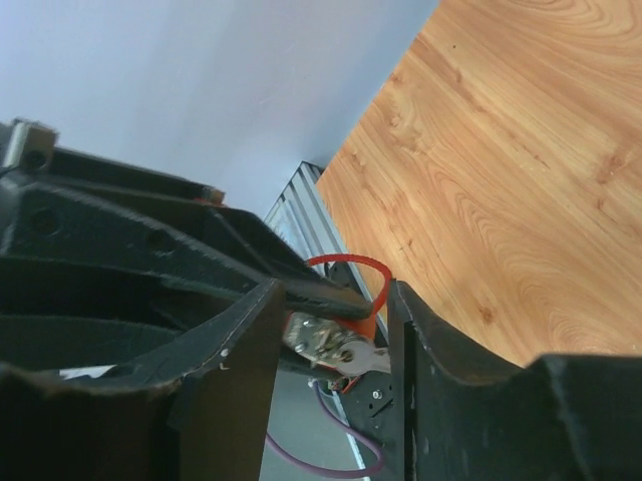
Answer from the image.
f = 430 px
**Can you tell how far the silver key at 367,355 is from the camera?
[a] 56.7 inches [b] 13.5 inches [c] 27.6 inches [d] 6.6 inches**
[d]

**Identify whichever of the spot at 337,108 and the spot at 305,286 lies farther from the camera.
[a] the spot at 305,286 [b] the spot at 337,108**
[b]

**From this vantage point, how far off is the spot at 38,48?
[a] 63.9 inches [b] 35.3 inches [c] 19.4 inches [d] 10.7 inches**
[c]

**depth from camera for the spot at 53,28
[a] 40.7 inches [b] 19.1 inches**
[b]

**which of the spot at 17,48 and the spot at 249,146 does the camera see from farther away
[a] the spot at 17,48 [b] the spot at 249,146**
[b]

**Need depth of the spot at 437,251 from the camera.
[a] 2.5 inches [b] 18.6 inches [c] 4.9 inches [d] 9.5 inches**
[b]

**What is the Euclidean distance between the spot at 38,48 and the silver key at 367,355?
[a] 32.0 inches [b] 21.0 inches [c] 48.9 inches [d] 74.6 inches**
[b]

